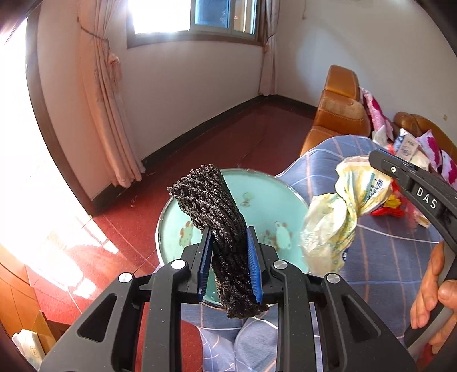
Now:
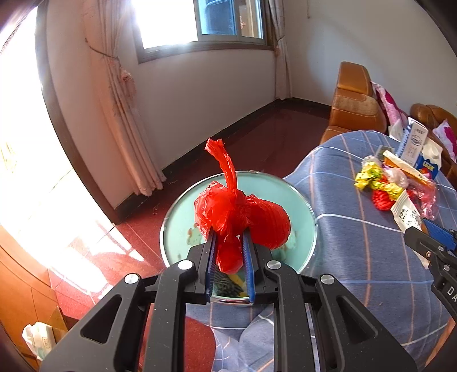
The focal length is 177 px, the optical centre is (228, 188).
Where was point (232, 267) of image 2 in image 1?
moved
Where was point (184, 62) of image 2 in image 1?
[173, 51]
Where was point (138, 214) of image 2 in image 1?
[115, 206]
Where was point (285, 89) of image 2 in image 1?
[270, 86]
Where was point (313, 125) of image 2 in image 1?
[295, 123]
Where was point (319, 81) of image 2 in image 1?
[305, 81]
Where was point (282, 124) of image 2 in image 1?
[264, 120]
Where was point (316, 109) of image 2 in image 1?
[298, 107]
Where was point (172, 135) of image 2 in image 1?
[153, 125]
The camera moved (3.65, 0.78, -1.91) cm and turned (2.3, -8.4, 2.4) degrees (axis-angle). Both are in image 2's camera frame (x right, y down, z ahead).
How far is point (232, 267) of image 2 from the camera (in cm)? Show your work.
Match in image 1: it moved, so can't triangulate
Depth: about 11.3 cm
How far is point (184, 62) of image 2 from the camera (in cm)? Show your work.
Match in image 1: (173, 51)
Lens distortion: too large to triangulate
Depth: about 96.9 cm
